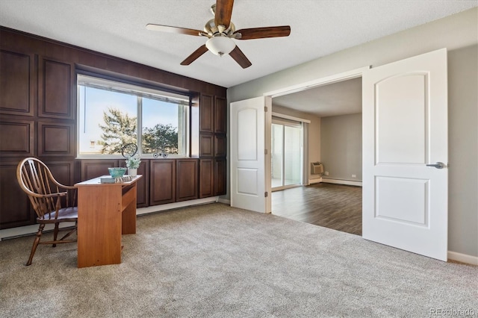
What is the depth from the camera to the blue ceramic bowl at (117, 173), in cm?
224.0
